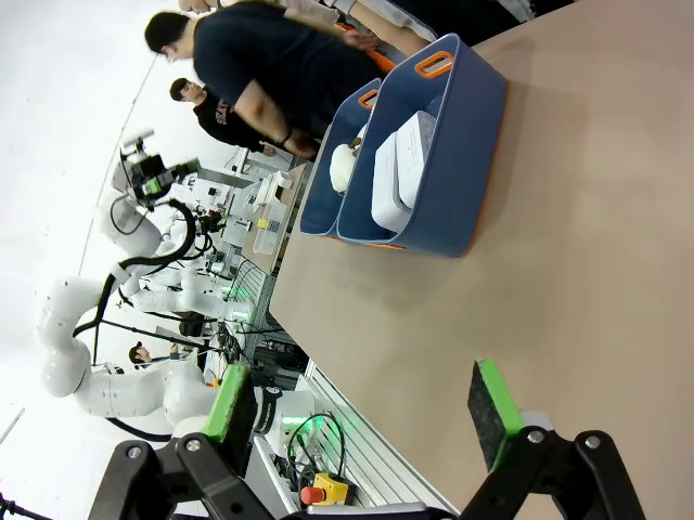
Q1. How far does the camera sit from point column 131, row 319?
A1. 4.029 m.

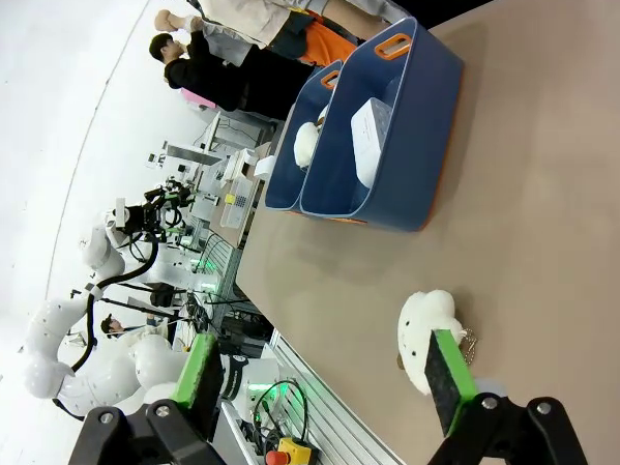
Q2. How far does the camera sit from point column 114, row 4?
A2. 4.647 m.

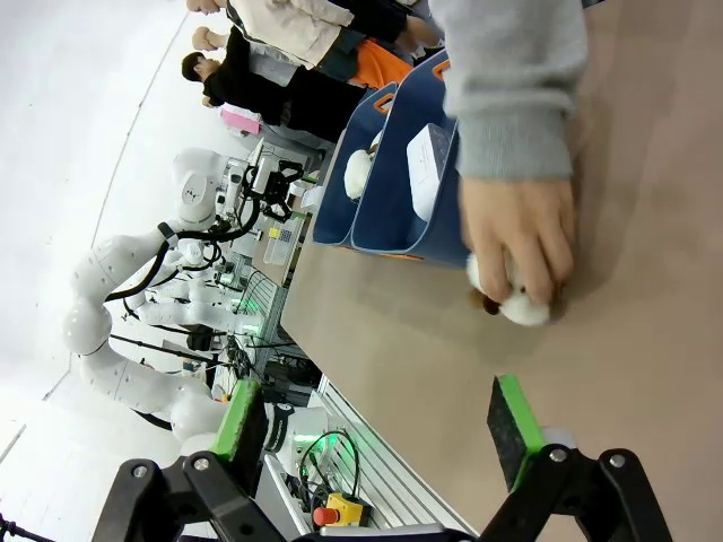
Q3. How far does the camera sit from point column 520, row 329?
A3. 0.373 m.

